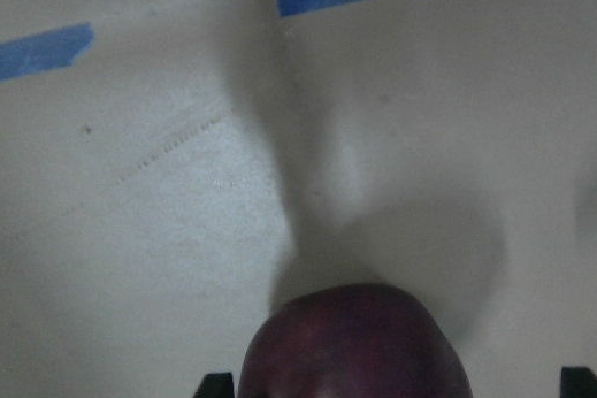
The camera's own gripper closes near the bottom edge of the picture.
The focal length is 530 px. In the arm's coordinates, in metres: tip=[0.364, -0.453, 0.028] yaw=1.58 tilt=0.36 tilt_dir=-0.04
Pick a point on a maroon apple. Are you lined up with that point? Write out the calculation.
Maroon apple: pixel (353, 379)
Going straight down, the gripper lands at: (389, 308)
Offset right in the image ≈ -0.012 m
Offset up in the image ≈ 0.015 m (measured parallel to the ground, though from here the point appears below the landing spot)
Image right, in the arm's axes = (cos(yaw), sin(yaw)) = (cos(1.58), sin(1.58)) = (-0.009, 1.000)
Image up, in the arm's axes = (-sin(yaw), cos(yaw)) = (-1.000, -0.009)
Move = offset right · image right + offset up · image up = -0.012 · (-0.009, 1.000) + 0.015 · (-1.000, -0.009) = (-0.015, -0.012) m
Target = tip + move = (0.364, -0.453) + (-0.015, -0.012) = (0.349, -0.465) m
Distance to move = √((-0.015)² + (-0.012)²) = 0.019 m
Lined up (within 0.02 m)? 0.019 < 0.02, so yes
